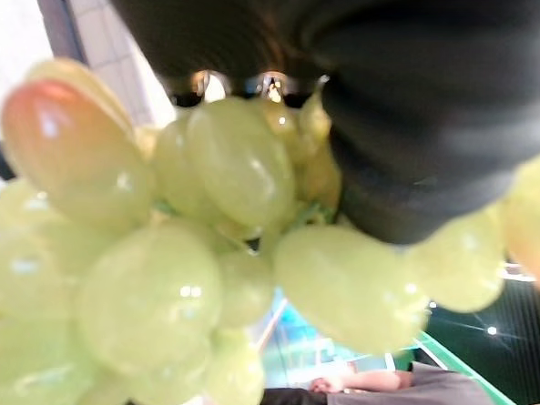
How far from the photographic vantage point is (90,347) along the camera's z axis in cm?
7.3

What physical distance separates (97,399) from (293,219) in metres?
0.073

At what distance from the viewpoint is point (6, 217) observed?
8.9cm

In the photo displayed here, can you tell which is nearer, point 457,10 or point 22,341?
point 457,10

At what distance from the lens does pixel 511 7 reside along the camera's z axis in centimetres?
3.8

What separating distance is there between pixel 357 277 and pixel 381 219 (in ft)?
0.053

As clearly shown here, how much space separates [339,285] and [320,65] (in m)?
0.054

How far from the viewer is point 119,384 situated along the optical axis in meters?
0.075

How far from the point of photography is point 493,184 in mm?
58

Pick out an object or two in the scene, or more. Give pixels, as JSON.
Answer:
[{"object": "grapes", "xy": [154, 280]}]

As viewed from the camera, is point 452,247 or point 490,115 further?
point 452,247

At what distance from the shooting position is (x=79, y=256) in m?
0.080

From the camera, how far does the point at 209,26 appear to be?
0.214 feet

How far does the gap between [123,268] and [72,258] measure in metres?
0.016

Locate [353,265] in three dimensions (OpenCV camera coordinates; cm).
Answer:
(2.2, 1.7, 7.3)

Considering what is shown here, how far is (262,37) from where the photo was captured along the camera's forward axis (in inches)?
2.62

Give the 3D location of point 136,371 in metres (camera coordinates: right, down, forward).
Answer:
(-0.036, 0.046, 0.073)
